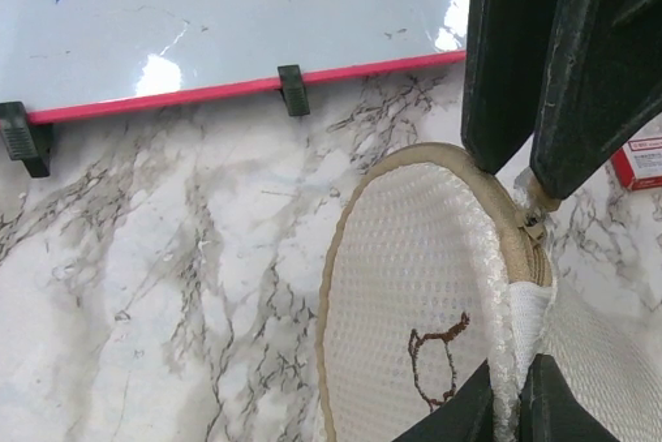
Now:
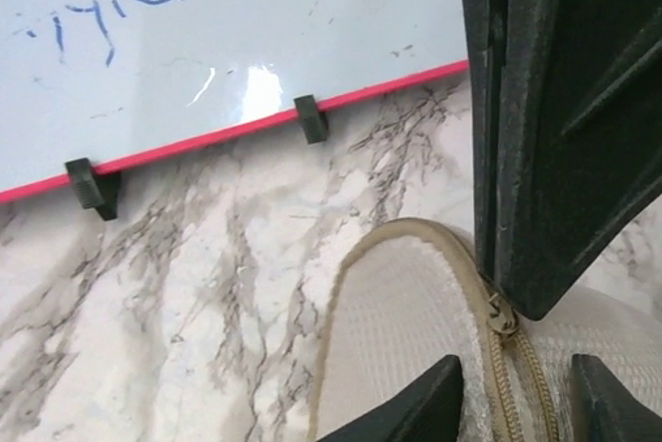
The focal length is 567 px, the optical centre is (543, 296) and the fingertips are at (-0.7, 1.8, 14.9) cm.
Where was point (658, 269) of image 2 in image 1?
[644, 270]
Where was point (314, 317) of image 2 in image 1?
[290, 299]
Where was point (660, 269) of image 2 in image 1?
[645, 270]
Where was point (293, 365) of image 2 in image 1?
[266, 350]
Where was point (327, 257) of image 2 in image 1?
[305, 237]
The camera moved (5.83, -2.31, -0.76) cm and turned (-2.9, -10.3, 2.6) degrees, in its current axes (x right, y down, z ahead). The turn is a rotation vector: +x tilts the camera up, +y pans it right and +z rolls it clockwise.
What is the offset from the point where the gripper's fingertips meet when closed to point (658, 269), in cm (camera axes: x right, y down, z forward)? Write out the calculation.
Same point in image 1: (644, 270)
Lens distortion: small
With the camera's turn undone = (644, 270) rotated by (2.9, 10.3, -2.6) degrees = (752, 232)
Disparity in x = 752 - 658 = 94 px
Pixels from centre = 752 - 543 = 209 px
Depth = (focal length * move right - pixels from centre * move ahead) / disparity = (567 * 5.83 - 209 * (-0.76)) / 94 = (3305.61 - (-158.84)) / 94 = 3464.45 / 94 = 36.9 cm
Right of the camera = (x - centre x) * depth / focal length = (658 - 543) * 36.9 / 567 = 7.5 cm
Down from the camera = (y - centre y) * depth / focal length = (269 - 296) * 36.9 / 567 = -1.8 cm
Offset = (right, down, depth) - fingertips = (7.5, -1.8, 36.9) - (-0.7, 1.8, 14.9) = (8.2, -3.6, 22.0) cm
Between the fingers? no
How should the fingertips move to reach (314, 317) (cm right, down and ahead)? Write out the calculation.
Same point in image 1: (290, 299)
Lens distortion: small
With the camera's turn undone = (290, 299) rotated by (2.9, 10.3, -2.6) degrees = (404, 279)
Disparity in x = 404 - 314 = 90 px
Pixels from centre = 404 - 543 = -139 px
Depth = (focal length * move right - pixels from centre * move ahead) / disparity = (567 * 5.83 - (-139) * (-0.76)) / 90 = (3305.61 - 105.64) / 90 = 3199.97 / 90 = 35.6 cm
Right of the camera = (x - centre x) * depth / focal length = (314 - 543) * 35.6 / 567 = -14.4 cm
Down from the camera = (y - centre y) * depth / focal length = (317 - 296) * 35.6 / 567 = 1.3 cm
Offset = (right, down, depth) - fingertips = (-14.4, 1.3, 35.6) - (-0.7, 1.8, 14.9) = (-13.7, -0.5, 20.7) cm
Between the fingers? no
